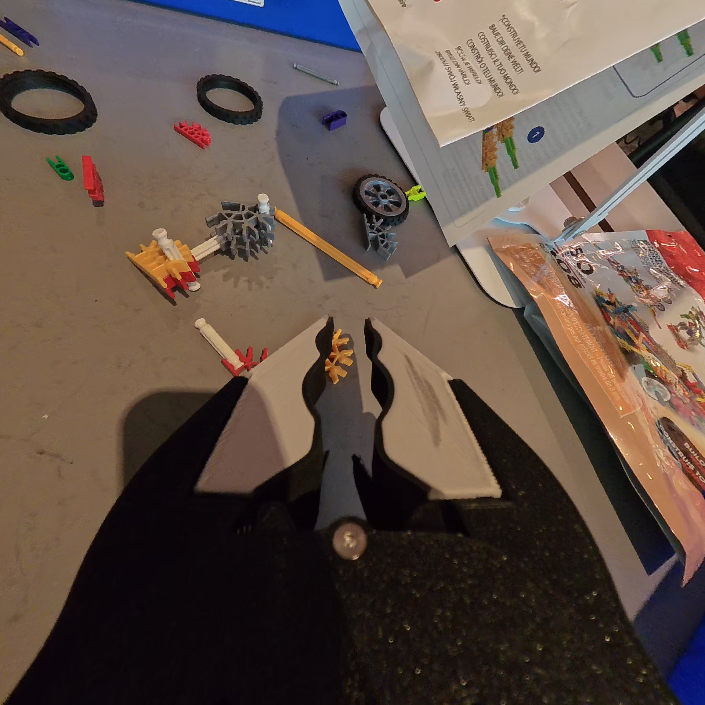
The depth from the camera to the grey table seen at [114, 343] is 0.14 meters.
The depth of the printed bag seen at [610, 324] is 0.24 meters.
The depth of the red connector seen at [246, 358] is 0.15 meters.
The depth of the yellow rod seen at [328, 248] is 0.19 meters.
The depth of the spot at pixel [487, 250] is 0.24 meters.
